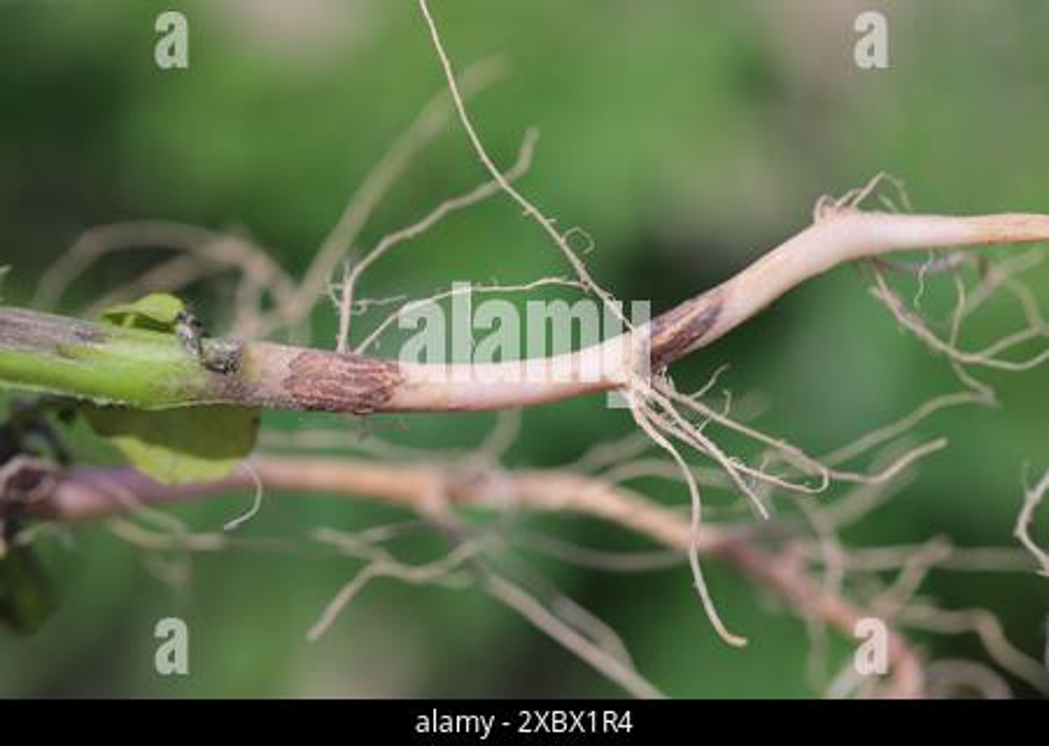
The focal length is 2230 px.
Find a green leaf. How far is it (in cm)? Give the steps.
Location: (178, 439)
Opposite edges: (94, 430), (252, 444)
Span in the image = √((252 − 94)² + (444 − 430)²) = 159 px
Physical span ≈ 1.8 cm
Depth = focal length × physical span ÷ span in the image = 2230 × 1.8 ÷ 159 = 25.2 cm
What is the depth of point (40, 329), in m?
0.231
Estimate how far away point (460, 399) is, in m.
0.238
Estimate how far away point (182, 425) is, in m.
0.252
